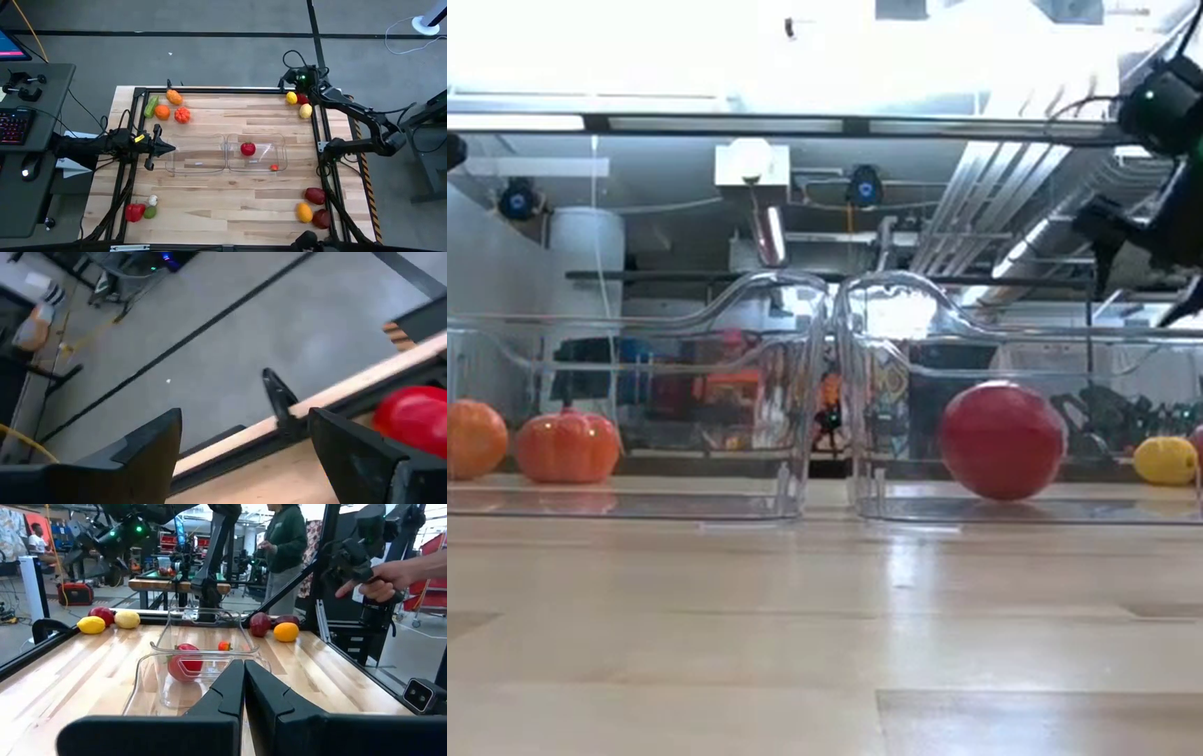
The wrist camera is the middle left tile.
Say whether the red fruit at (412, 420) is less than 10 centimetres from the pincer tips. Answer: No.
